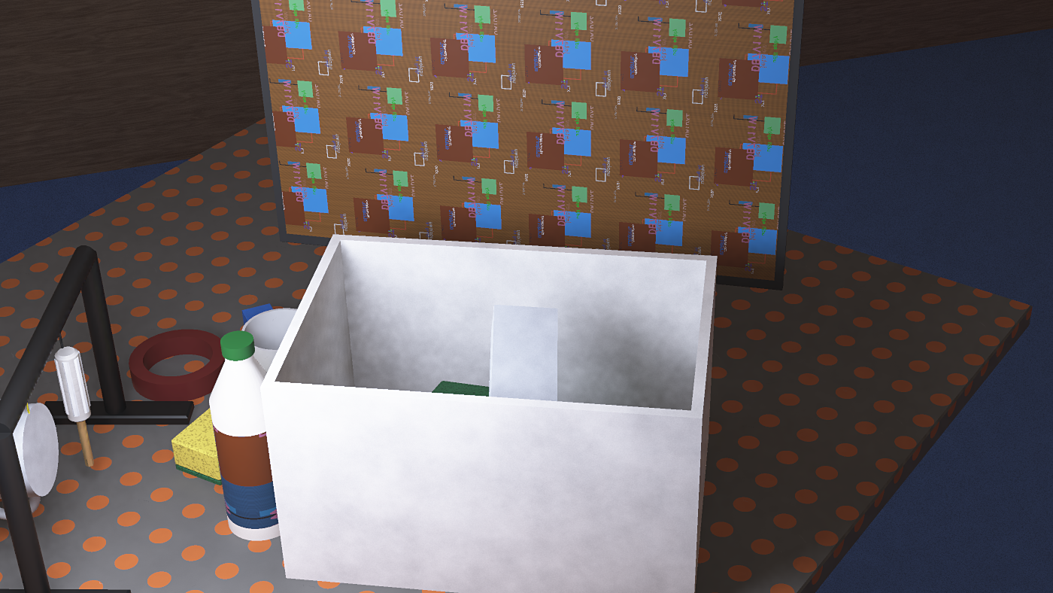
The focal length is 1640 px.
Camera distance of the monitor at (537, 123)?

1.65 meters

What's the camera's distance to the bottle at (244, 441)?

1.51 meters

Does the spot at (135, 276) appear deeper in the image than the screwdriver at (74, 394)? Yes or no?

Yes

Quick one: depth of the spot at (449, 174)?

1.70 meters

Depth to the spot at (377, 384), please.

1.71 meters

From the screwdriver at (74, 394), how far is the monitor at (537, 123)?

0.52 meters

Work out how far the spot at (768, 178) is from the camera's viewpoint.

1.62 meters

